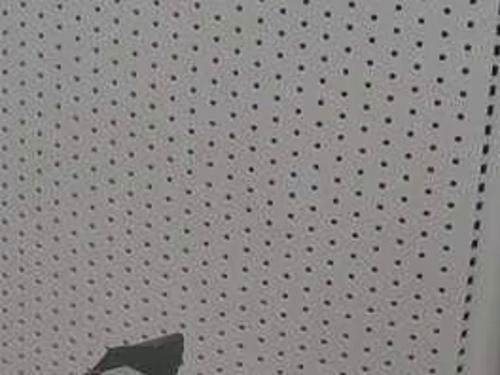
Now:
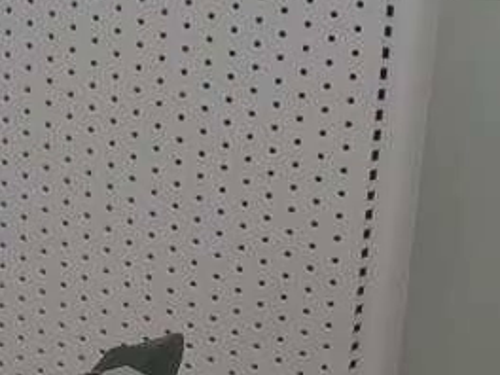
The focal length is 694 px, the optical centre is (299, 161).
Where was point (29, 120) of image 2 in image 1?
[155, 274]
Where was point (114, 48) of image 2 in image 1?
[233, 214]
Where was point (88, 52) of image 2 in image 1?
[209, 216]
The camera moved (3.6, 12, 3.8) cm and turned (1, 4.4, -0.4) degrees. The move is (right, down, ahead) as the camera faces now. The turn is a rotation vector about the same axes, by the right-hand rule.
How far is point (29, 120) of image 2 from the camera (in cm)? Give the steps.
Match in image 1: (155, 274)
Lens distortion: small
Without the rotation = (155, 274) rotated by (-1, -4.4, 0.4) degrees = (97, 288)
Parallax in y = 288 − 120 = 168 px
Pixels from centre = 288 − 161 = 127 px
Depth = (focal length × move down − pixels from centre × move ahead) ÷ parallax = (694 × 12 − 127 × 3.8) ÷ 168 = (8328 − 482.6) ÷ 168 = 7845.4 ÷ 168 = 46.7 cm
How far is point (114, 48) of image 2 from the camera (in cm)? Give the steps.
Match in image 1: (233, 214)
Lens distortion: small
Without the rotation = (233, 214) rotated by (-1, -4.4, 0.4) degrees = (178, 226)
Parallax in y = 226 − 48 = 178 px
Pixels from centre = 226 − 161 = 65 px
Depth = (focal length × move down − pixels from centre × move ahead) ÷ parallax = (694 × 12 − 65 × 3.8) ÷ 178 = (8328 − 247) ÷ 178 = 8081 ÷ 178 = 45.4 cm
